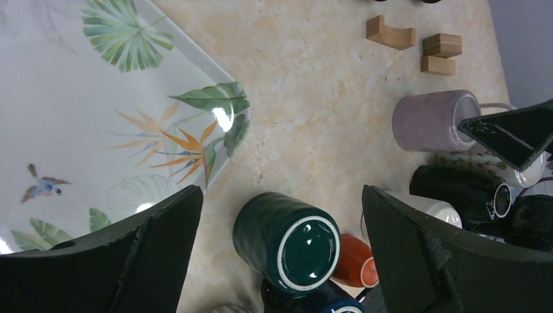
Would a gripper entering from the right border of the photo reach the small wooden block at pixel column 442, row 45 sooner than one entering from the left border?
yes
Which image half, right or left, should the arm drop a lid in so it shares a side with the part of the tray at pixel column 125, row 109?
left
If a robot sorting these two by position mixed up its rule and ordered them left-to-right instead of right-to-left, which comes first, the small wooden block at pixel column 442, row 45 or the teal mug?
the teal mug
